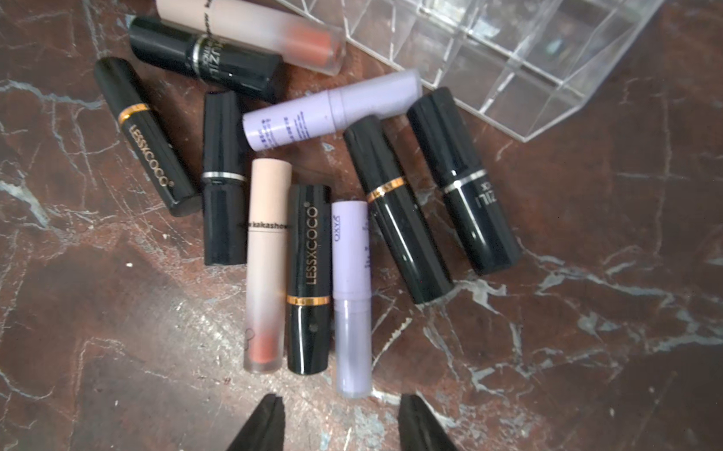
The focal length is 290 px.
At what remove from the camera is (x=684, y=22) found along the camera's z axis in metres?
0.142

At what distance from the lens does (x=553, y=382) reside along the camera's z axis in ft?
0.448

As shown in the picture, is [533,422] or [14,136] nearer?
[533,422]

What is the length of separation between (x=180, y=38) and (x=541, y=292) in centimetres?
20.0

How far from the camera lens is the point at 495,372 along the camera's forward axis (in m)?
0.138

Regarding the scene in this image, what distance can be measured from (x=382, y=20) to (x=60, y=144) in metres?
0.187

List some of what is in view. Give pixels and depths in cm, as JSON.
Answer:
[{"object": "lilac tube", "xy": [352, 302], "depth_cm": 12.7}, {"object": "black tube", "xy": [309, 279], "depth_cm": 12.6}, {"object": "table", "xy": [607, 293], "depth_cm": 13.8}]

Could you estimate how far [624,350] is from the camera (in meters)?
0.136

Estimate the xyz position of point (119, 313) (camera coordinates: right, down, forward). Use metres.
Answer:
(-0.133, 0.045, 0.148)

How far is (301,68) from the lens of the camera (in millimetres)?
150

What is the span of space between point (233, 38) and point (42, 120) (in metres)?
0.126

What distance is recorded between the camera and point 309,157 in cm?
14.8

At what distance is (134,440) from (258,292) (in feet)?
0.366

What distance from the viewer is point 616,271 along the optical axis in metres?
0.138

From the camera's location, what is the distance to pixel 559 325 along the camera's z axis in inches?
5.42

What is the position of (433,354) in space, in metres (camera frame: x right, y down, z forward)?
(0.034, 0.058, 0.140)
